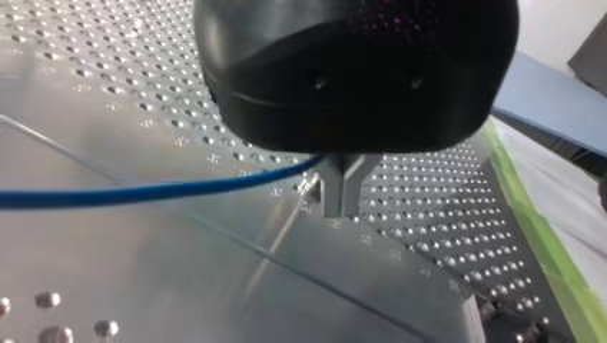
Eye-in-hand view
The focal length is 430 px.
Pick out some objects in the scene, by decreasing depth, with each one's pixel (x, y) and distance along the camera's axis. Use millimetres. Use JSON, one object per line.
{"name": "green tape", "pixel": [583, 310], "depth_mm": 318}
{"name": "silver metal bolt", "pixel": [105, 327], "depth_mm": 138}
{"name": "silver metal bolt", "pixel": [46, 299], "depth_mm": 136}
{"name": "silver metal bolt", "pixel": [5, 303], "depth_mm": 128}

